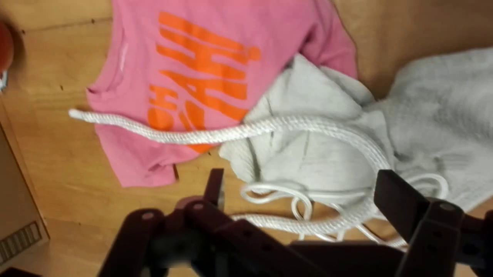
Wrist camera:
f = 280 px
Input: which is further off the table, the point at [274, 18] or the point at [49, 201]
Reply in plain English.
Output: The point at [274, 18] is higher.
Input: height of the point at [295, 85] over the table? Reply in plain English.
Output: It's 1.4 inches up.
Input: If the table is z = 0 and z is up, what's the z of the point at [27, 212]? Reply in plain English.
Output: Its height is 0.7 inches.
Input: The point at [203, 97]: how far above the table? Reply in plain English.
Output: It's 1.1 inches up.
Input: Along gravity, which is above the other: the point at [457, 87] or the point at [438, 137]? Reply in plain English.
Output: It's the point at [438, 137].
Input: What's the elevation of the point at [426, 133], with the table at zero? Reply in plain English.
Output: It's 1.7 inches up.
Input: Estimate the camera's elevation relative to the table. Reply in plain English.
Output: It's 11.2 inches up.
